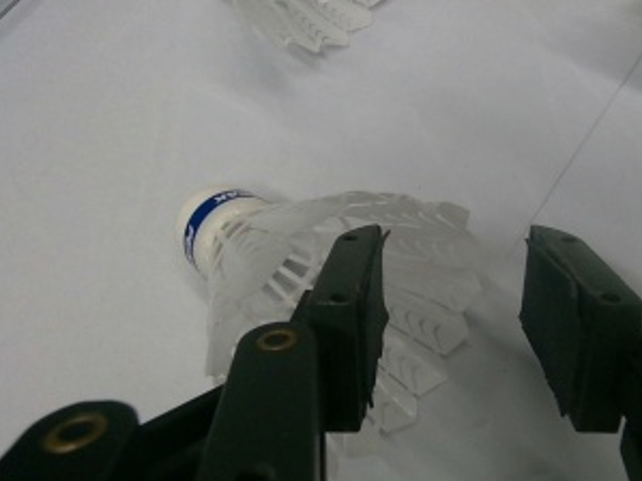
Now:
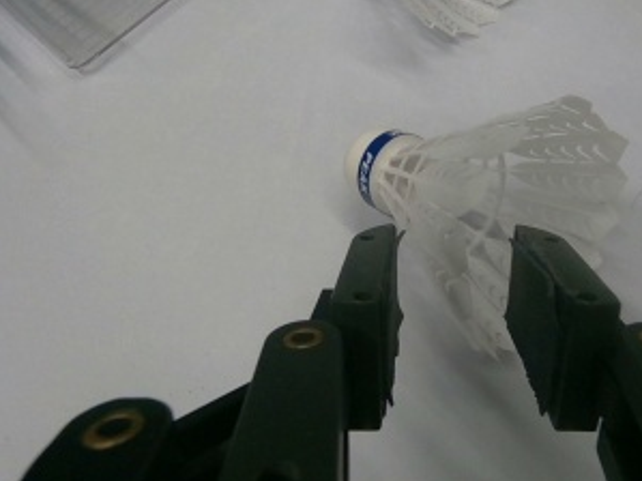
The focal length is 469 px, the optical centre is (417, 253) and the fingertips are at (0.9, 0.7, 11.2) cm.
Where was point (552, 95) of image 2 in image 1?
[427, 118]
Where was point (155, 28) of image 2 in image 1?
out of view
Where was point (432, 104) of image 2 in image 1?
[295, 136]
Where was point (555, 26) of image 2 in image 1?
[433, 29]
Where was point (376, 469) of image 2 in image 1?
out of view
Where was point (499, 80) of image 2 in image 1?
[369, 102]
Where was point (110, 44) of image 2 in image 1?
out of view
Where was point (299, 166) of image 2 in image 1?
[150, 220]
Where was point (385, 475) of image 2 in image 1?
out of view
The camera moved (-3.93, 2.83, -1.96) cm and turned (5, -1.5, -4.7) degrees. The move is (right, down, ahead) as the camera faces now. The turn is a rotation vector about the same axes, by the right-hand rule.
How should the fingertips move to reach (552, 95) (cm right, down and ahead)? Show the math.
In image 1: (427, 118)
Lens distortion: small
Without the rotation = (427, 118) rotated by (-5, 1.5, 4.7) degrees = (448, 163)
Shift in x = 448 - 552 = -104 px
Pixels from centre = 448 - 417 = 31 px
Depth = (focal length * move right - pixels from centre * move ahead) / shift = (469 * (-3.93) - 31 * (-1.96)) / (-104) = (-1843.17 - (-60.76)) / (-104) = -1782.41 / (-104) = 17.1 cm
Right of the camera = (x - centre x) * depth / focal length = (552 - 417) * 17.1 / 469 = 4.9 cm
Down from the camera = (y - centre y) * depth / focal length = (95 - 253) * 17.1 / 469 = -5.8 cm
Offset = (right, down, depth) - fingertips = (4.9, -5.8, 17.1) - (0.9, 0.7, 11.2) = (4.0, -6.5, 5.9) cm
Between the fingers? no
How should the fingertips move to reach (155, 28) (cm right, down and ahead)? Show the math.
In image 1: out of view, so can't triangulate
Depth: about 23.3 cm
Right of the camera: about -13.2 cm
Down from the camera: about -11.3 cm
Offset = (right, down, depth) - fingertips = (-13.2, -11.3, 23.3) - (0.9, 0.7, 11.2) = (-14.1, -12.0, 12.1) cm
Between the fingers? no
